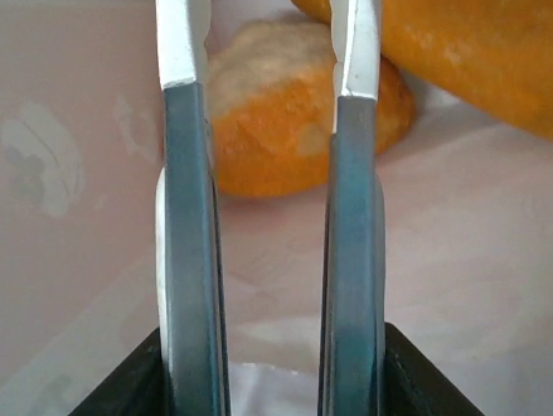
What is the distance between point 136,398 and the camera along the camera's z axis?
0.070 m

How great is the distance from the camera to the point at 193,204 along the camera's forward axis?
0.082 meters

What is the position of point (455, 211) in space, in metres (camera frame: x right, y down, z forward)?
(0.100, 0.002, 0.279)

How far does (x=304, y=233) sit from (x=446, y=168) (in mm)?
96

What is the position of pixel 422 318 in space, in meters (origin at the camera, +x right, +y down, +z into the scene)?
(0.077, 0.058, 0.264)

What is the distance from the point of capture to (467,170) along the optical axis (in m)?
0.287

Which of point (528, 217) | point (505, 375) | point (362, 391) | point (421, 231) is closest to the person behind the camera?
point (362, 391)

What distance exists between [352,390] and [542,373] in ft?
0.640

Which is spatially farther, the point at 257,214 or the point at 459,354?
the point at 257,214

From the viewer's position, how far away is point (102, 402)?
0.217 feet

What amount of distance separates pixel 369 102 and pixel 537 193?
8.52 inches

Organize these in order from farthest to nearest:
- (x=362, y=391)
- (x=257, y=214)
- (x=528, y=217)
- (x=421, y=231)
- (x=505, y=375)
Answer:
(x=257, y=214)
(x=421, y=231)
(x=528, y=217)
(x=505, y=375)
(x=362, y=391)

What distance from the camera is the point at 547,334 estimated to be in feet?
0.777

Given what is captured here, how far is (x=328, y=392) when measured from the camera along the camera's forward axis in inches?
3.10

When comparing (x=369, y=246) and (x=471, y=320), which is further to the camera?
(x=471, y=320)

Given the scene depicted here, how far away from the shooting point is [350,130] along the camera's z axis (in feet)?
0.283

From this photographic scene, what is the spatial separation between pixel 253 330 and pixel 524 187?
0.578ft

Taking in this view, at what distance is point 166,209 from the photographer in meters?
0.081

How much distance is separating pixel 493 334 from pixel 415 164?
108 millimetres

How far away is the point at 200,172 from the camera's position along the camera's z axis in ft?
0.271

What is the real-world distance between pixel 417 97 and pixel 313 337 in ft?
0.547

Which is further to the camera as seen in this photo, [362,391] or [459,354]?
[459,354]

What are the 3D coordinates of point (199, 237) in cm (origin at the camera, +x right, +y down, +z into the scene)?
(-1.3, 0.5, 8.1)
